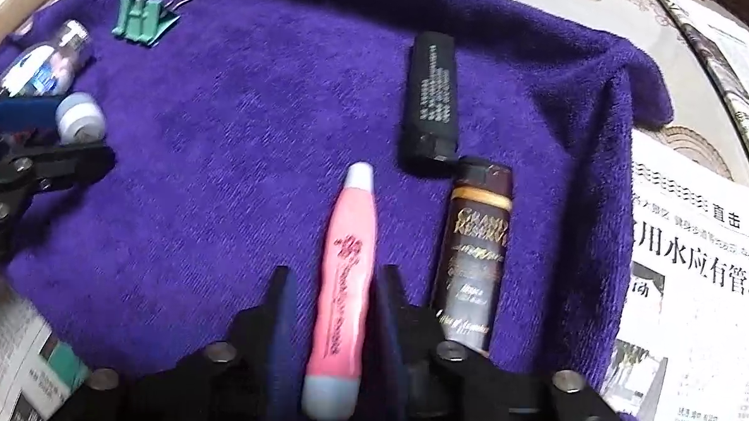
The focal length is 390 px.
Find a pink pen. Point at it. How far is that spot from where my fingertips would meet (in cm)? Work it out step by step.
Where the fingertips would meet: at (337, 287), depth ≈ 12.9 cm
Pink pen: at (332, 371), depth ≈ 10.3 cm
Forward = object depth − fingertip depth = 10.3 − 12.9 = -2.6 cm
Right of the fingertips ≈ -0.2 cm
Down from the fingertips ≈ 1.9 cm
Total distance = √(forward² + right² + down²) = √((-2.6)² + (-0.2)² + 1.9²) = 3.2 cm
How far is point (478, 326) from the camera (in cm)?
10.8
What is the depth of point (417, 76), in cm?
16.4
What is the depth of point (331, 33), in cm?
19.7
